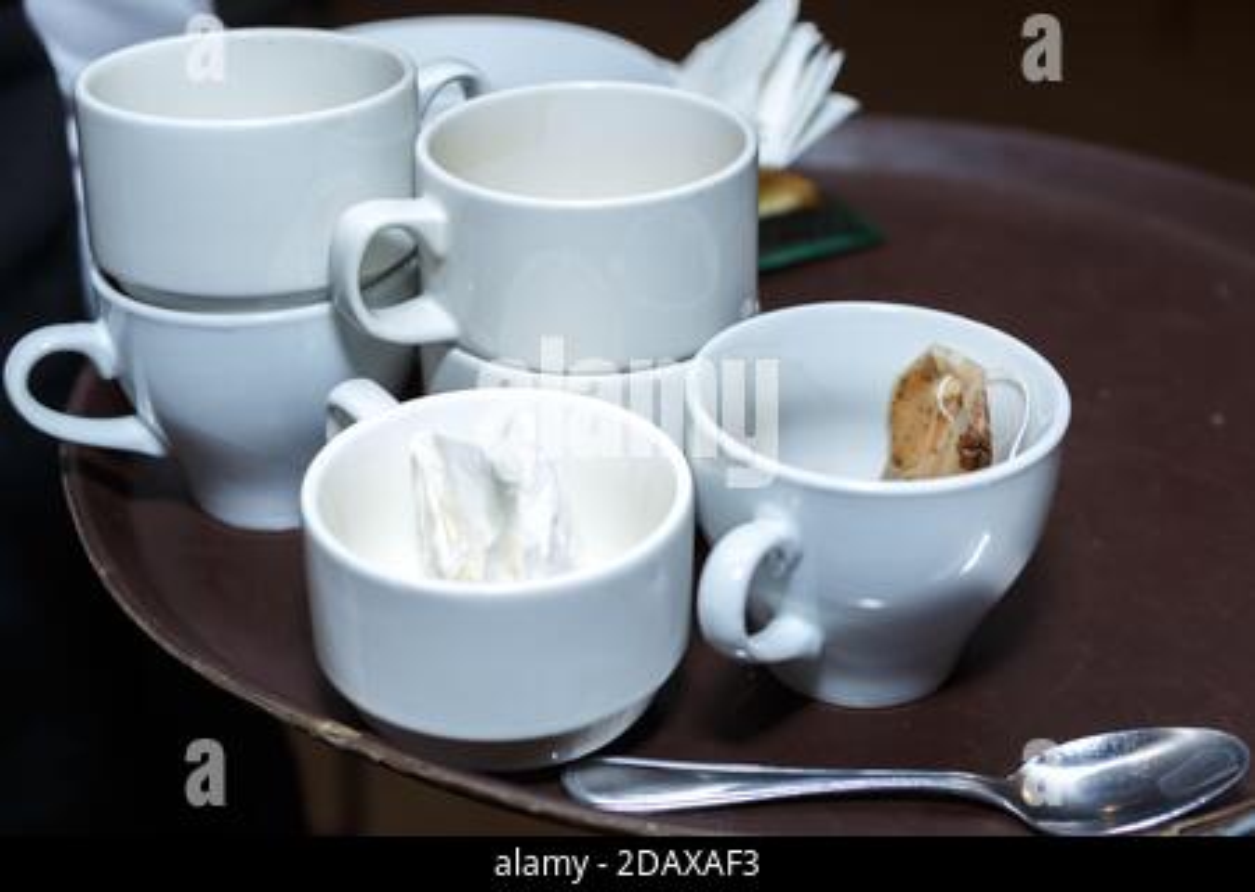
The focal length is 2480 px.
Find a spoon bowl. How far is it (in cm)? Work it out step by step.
Position in the image: (1125, 779)
Edge pixels: (1010, 798), (1248, 756)
Apparent size = √((1248 − 1010)² + (798 − 756)²) = 242 px
Real size ≈ 5.1 cm
Depth = focal length × real size ÷ apparent size = 2480 × 5.1 ÷ 242 = 52.3 cm
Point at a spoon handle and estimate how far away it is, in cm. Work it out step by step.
Position in the image: (748, 781)
Edge pixels: (564, 781), (1005, 798)
Apparent size = √((1005 − 564)² + (798 − 781)²) = 441 px
Real size ≈ 9.4 cm
Depth = focal length × real size ÷ apparent size = 2480 × 9.4 ÷ 441 = 52.9 cm
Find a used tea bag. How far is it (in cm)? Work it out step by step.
Position in the image: (938, 419)
Edge pixels: (927, 478), (955, 352)
Apparent size = √((955 − 927)² + (478 − 352)²) = 129 px
Real size ≈ 3.0 cm
Depth = focal length × real size ÷ apparent size = 2480 × 3.0 ÷ 129 = 57.7 cm
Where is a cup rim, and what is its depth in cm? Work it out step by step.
Position in the image: (497, 589)
Edge pixels: (302, 503), (693, 500)
Apparent size = √((693 − 302)² + (503 − 500)²) = 391 px
Real size ≈ 8.1 cm
Depth = focal length × real size ÷ apparent size = 2480 × 8.1 ÷ 391 = 51.4 cm
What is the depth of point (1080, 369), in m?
0.692
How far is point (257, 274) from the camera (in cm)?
58.7
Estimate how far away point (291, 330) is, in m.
0.596
